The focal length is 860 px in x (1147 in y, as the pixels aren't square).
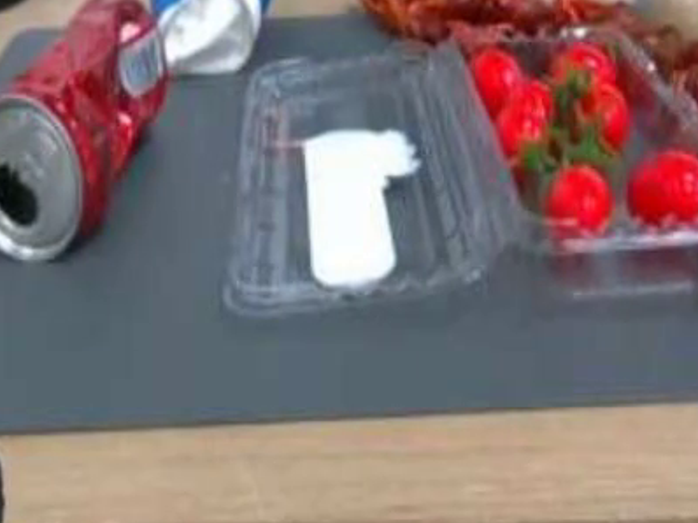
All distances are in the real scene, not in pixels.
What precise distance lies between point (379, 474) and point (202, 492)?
0.054m

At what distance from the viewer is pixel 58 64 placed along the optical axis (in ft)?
1.258

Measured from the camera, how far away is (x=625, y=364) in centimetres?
30.5

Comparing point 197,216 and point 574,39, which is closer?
point 197,216

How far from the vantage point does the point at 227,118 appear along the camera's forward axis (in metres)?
0.482

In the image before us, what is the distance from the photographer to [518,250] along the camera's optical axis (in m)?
0.316

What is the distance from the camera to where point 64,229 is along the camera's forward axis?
35.4 centimetres

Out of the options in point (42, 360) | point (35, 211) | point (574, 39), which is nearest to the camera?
point (42, 360)

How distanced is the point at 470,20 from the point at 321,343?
299 millimetres

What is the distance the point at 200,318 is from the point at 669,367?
0.168m

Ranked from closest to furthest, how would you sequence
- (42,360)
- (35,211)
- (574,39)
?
1. (42,360)
2. (35,211)
3. (574,39)

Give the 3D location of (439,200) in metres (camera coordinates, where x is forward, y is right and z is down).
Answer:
(0.372, 0.037, -0.018)

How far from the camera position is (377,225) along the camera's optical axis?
1.215 ft

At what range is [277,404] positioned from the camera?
0.284 metres

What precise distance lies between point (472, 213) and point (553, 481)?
110 millimetres

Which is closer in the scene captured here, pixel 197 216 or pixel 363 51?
pixel 197 216

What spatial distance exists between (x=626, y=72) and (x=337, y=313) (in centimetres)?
21.4

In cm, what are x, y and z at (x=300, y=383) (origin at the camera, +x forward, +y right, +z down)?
(29.3, -1.7, 3.2)

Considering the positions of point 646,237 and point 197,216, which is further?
point 197,216

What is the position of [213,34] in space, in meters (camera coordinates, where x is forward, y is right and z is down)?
(0.528, -0.084, -0.102)

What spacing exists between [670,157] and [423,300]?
0.111 m

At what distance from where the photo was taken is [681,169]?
353 mm

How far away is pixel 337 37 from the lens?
0.591 meters
